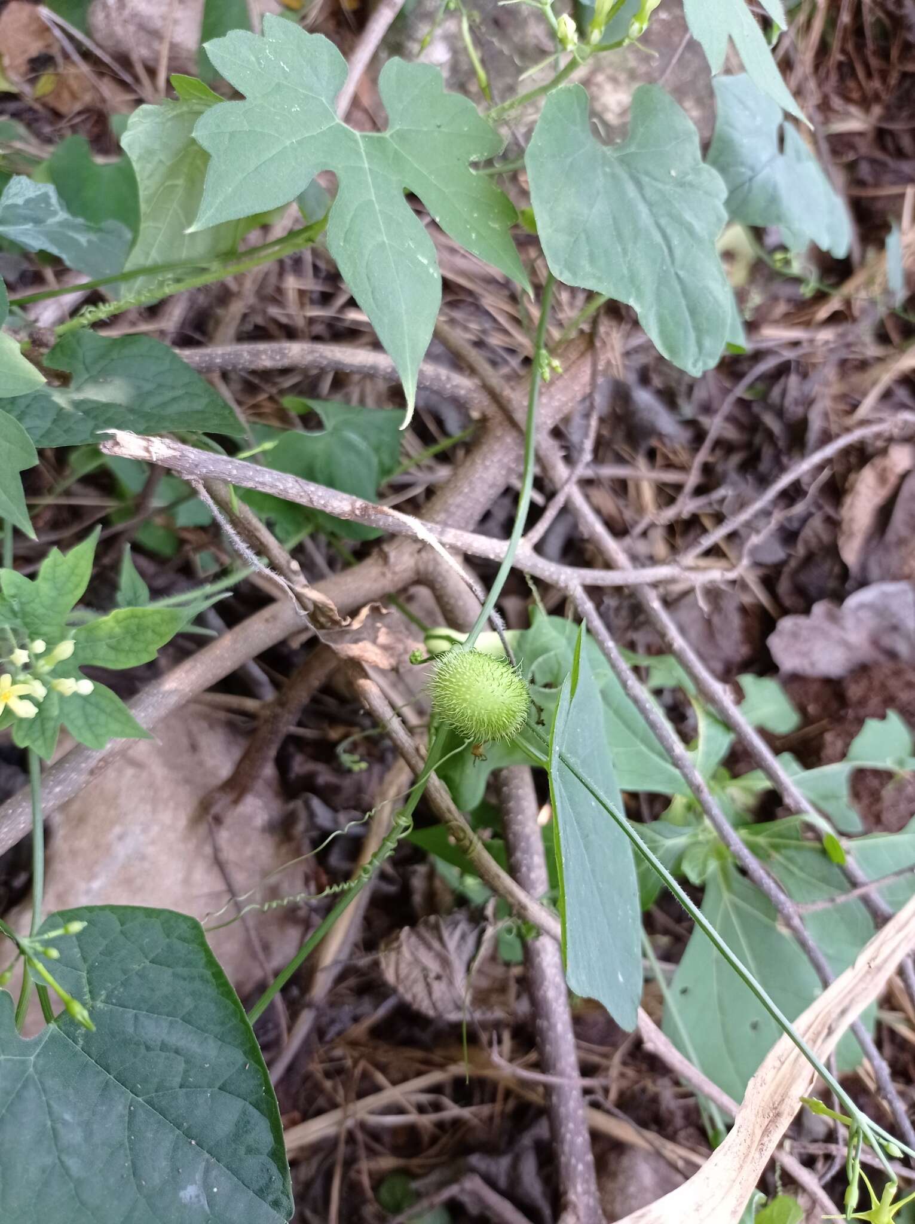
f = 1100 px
(1) Tell me: the surface at (896, 939) or the palmate leaf at (363, 174), which is nearer the camera? Answer in a sentence.
Solution: Depth-wise, of the surface at (896, 939) and the palmate leaf at (363, 174), the nearer is the palmate leaf at (363, 174).
(2) What's the spatial distance between the small green leaflet at (593, 853) and the thin green stem at (526, 468), in cm? Answer in a sentence.
Solution: The straight-line distance between the small green leaflet at (593, 853) and the thin green stem at (526, 468) is 9.6 centimetres.
(3) camera to the dry brown branch at (385, 518) distance pls
I need it in cm. Answer in a sentence.
Solution: The scene depth at the dry brown branch at (385, 518) is 25.9 centimetres.
(4) Depth ordering question: the spiny green fruit in front of the thin green stem at (526, 468) relative to the camera?
Solution: Yes
(5) So is the dry dead leaf at (446, 967) further from the camera than 20 centimetres, would you say?
Solution: Yes
